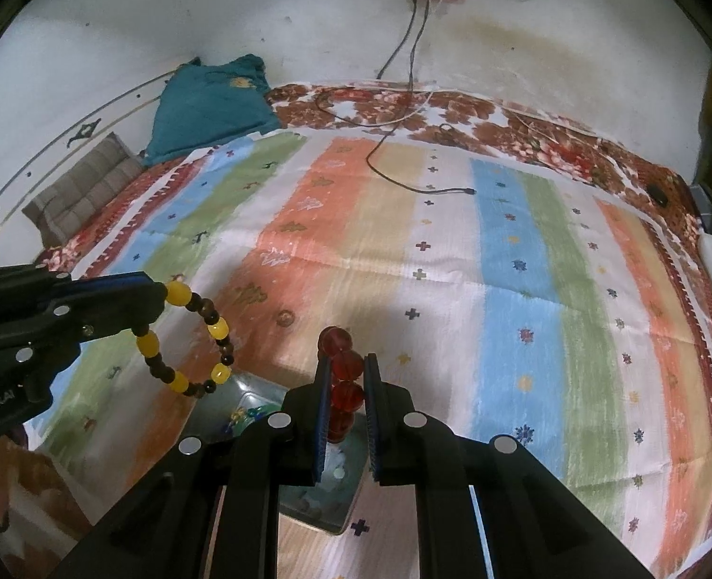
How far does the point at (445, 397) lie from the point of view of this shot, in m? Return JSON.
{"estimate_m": 0.259}
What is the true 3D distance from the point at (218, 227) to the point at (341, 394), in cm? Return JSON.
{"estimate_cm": 40.3}
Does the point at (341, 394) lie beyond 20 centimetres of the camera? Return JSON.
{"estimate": false}
